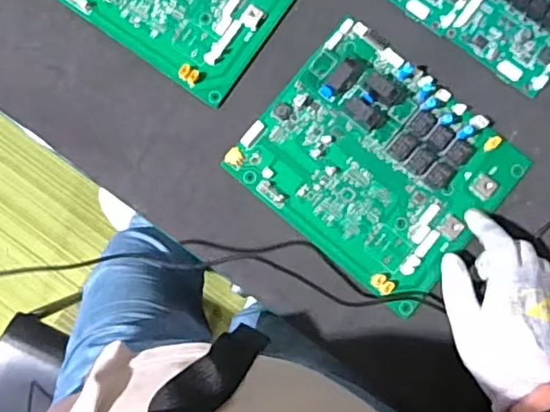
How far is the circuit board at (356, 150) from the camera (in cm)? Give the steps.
Endpoints: (287, 85), (467, 243)
Real size ≈ 20.0 cm
Size in pixels = √((467 − 287)² + (243 − 85)²) = 240 px
Focal length ≈ 570 px
Depth = focal length × real size ÷ size in pixels = 570 × 20.0 ÷ 240 = 47.5 cm
